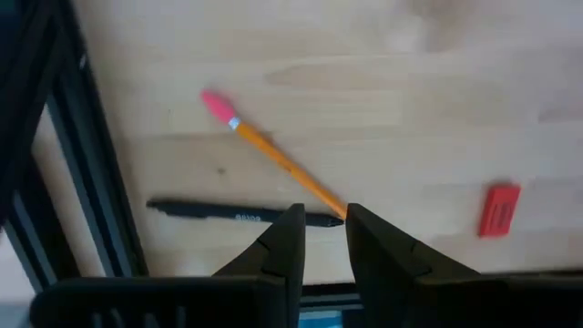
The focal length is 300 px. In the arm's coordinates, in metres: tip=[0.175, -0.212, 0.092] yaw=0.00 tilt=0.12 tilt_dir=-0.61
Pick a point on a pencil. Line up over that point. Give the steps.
Pencil: pixel (221, 109)
Spot straight below the gripper: (294, 134)
Offset right in the picture: about -0.047 m
Offset up in the picture: about 0.019 m
Picture right, in the arm's axes = (cos(yaw), sin(yaw)) = (cos(0.00), sin(0.00)) = (1.000, 0.000)
Picture up, in the arm's axes = (-sin(yaw), cos(yaw)) = (0.000, 1.000)
Move = offset right * picture right + offset up * picture up = -0.047 * (1.000, 0.000) + 0.019 * (0.000, 1.000) = (-0.047, 0.019) m
Goal = tip + move = (0.175, -0.212) + (-0.047, 0.019) = (0.128, -0.193) m
Distance to move = sqrt((-0.047)^2 + 0.019^2) = 0.051 m
Already lined up (within 0.02 m)? 0.051 >= 0.02, so no
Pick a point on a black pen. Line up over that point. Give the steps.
Black pen: pixel (177, 208)
Spot straight below the gripper: (294, 134)
Offset right in the picture: about -0.086 m
Offset up in the picture: about -0.052 m
Picture right, in the arm's axes = (cos(yaw), sin(yaw)) = (cos(0.00), sin(0.00)) = (1.000, 0.000)
Picture up, in the arm's axes = (-sin(yaw), cos(yaw)) = (0.000, 1.000)
Move = offset right * picture right + offset up * picture up = -0.086 * (1.000, 0.000) + (-0.052) * (0.000, 1.000) = (-0.086, -0.052) m
Goal = tip + move = (0.175, -0.212) + (-0.086, -0.052) = (0.089, -0.264) m
Distance to move = sqrt((-0.086)^2 + (-0.052)^2) = 0.100 m
Already lined up (within 0.02 m)? 0.100 >= 0.02, so no
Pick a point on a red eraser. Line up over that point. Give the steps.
Red eraser: pixel (496, 215)
Spot straight below the gripper: (294, 134)
Offset right in the picture: about 0.158 m
Offset up in the picture: about -0.068 m
Picture right, in the arm's axes = (cos(yaw), sin(yaw)) = (cos(0.00), sin(0.00)) = (1.000, 0.000)
Picture up, in the arm's axes = (-sin(yaw), cos(yaw)) = (0.000, 1.000)
Move = offset right * picture right + offset up * picture up = 0.158 * (1.000, 0.000) + (-0.068) * (0.000, 1.000) = (0.158, -0.068) m
Goal = tip + move = (0.175, -0.212) + (0.158, -0.068) = (0.333, -0.280) m
Distance to move = sqrt(0.158^2 + (-0.068)^2) = 0.172 m
Already lined up (within 0.02 m)? 0.172 >= 0.02, so no
